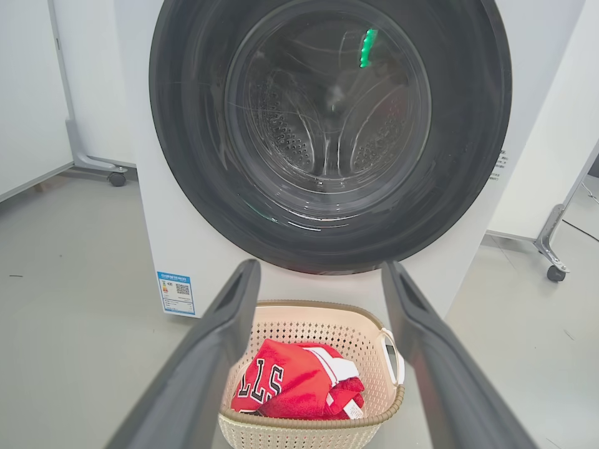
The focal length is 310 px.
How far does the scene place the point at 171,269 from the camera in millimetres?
579

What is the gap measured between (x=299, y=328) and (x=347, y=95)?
392 millimetres

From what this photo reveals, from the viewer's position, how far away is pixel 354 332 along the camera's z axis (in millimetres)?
515

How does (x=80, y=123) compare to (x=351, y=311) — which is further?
(x=80, y=123)

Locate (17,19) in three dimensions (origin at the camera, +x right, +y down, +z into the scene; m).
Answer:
(-0.752, -0.551, 0.846)

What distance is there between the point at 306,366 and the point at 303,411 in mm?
57

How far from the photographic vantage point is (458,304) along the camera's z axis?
0.79 metres

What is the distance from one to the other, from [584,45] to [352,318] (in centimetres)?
103.8

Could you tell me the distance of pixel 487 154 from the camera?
1.231ft

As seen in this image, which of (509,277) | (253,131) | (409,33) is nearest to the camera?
(409,33)

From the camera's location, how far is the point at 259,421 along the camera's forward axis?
0.34 meters

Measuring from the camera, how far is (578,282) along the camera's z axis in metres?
0.97

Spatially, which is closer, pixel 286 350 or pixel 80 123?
pixel 286 350

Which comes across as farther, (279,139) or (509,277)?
(509,277)

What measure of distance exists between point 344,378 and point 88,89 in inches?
45.43

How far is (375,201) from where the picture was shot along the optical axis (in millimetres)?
470

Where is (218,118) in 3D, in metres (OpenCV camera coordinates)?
(-0.113, -0.150, 0.450)

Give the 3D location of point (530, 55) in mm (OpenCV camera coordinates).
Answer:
(287, -212, 354)

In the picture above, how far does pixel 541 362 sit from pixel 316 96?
2.542ft

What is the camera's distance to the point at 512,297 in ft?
2.82

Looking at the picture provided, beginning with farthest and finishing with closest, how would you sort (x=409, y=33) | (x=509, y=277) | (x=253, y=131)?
(x=509, y=277) → (x=253, y=131) → (x=409, y=33)

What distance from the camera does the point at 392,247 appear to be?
45.3cm

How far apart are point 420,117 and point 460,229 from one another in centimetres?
18.1
